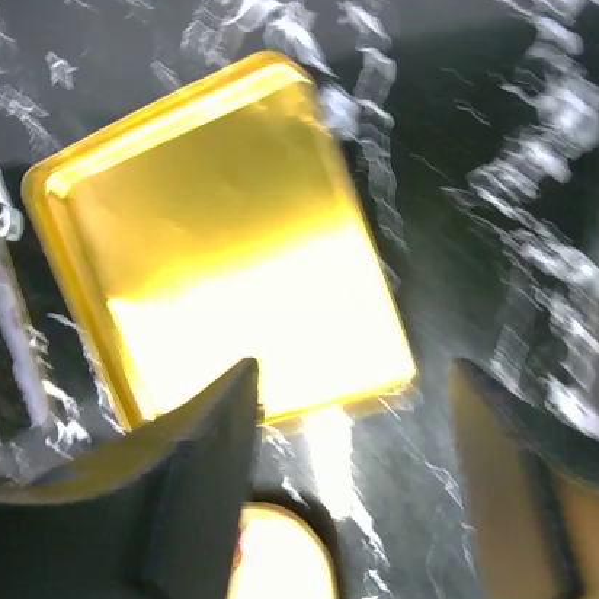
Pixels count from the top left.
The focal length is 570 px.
To get my fingers lined up with the yellow tray at x=201, y=226, which way and how far do I move sideways? Answer in a sentence.
The lateral shift required before the jaws line up with the yellow tray at x=201, y=226 is 8.4 centimetres to the left.

i need the depth for the yellow tray at x=201, y=226
Answer in a sentence.
Judging by eye, the yellow tray at x=201, y=226 is 30.7 centimetres from the camera.

